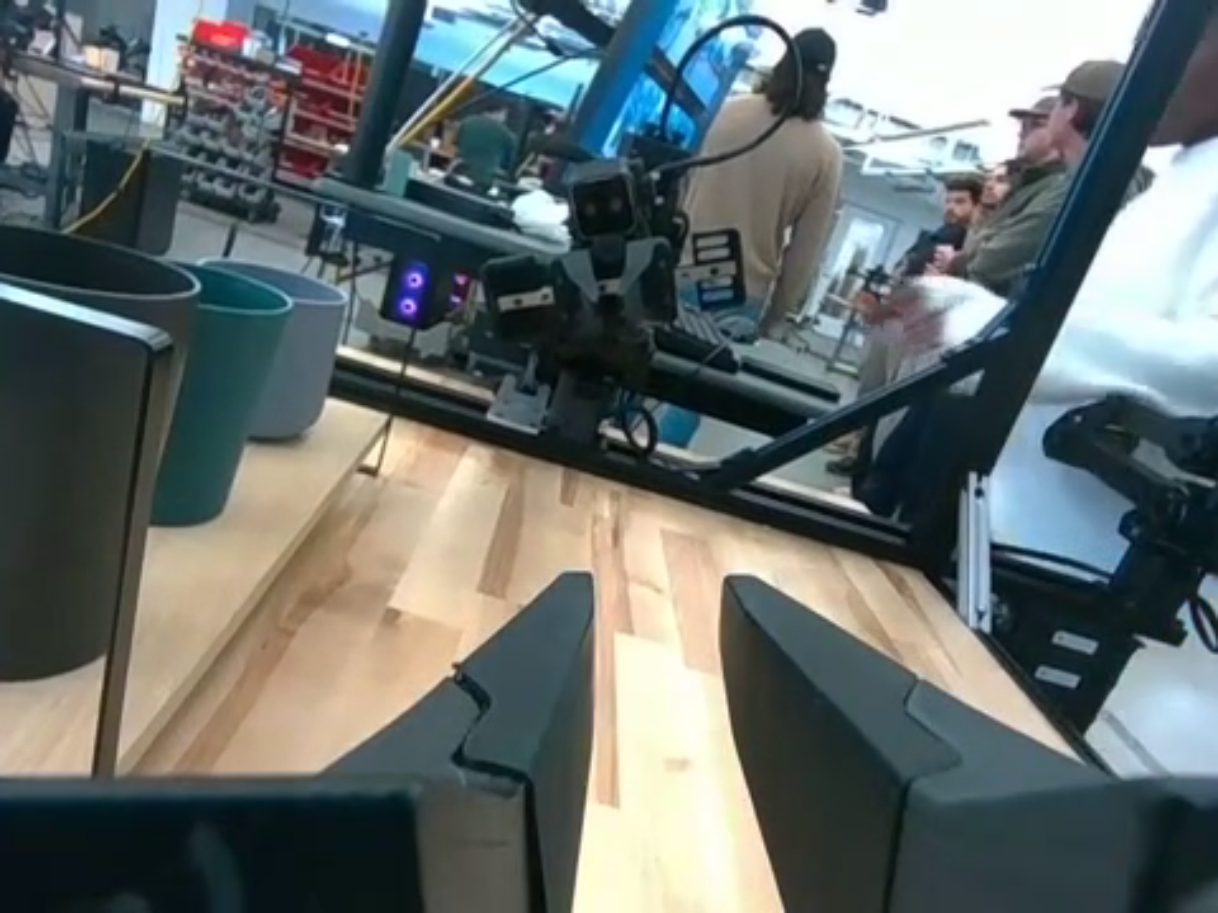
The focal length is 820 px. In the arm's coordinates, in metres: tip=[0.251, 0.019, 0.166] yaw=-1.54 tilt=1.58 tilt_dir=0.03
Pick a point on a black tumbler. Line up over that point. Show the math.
Black tumbler: at (24, 404)
Going straight down, the gripper lands: below the image
Gap right in the image ≈ -0.159 m
Gap up in the image ≈ 0.123 m
Image right, in the arm's axes = (cos(yaw), sin(yaw)) = (cos(-1.54), sin(-1.54)) = (0.031, -1.000)
Image up, in the arm's axes = (-sin(yaw), cos(yaw)) = (1.000, 0.031)
Move = gap right · image right + gap up · image up = -0.159 · (0.031, -1.000) + 0.123 · (1.000, 0.031) = (0.118, 0.163) m
Target = tip + move = (0.251, 0.019) + (0.118, 0.163) = (0.369, 0.182) m
Length of the move = √(0.118² + 0.163²) = 0.201 m
Lined up before moving (within 0.02 m)? 0.201 ≥ 0.02, so no
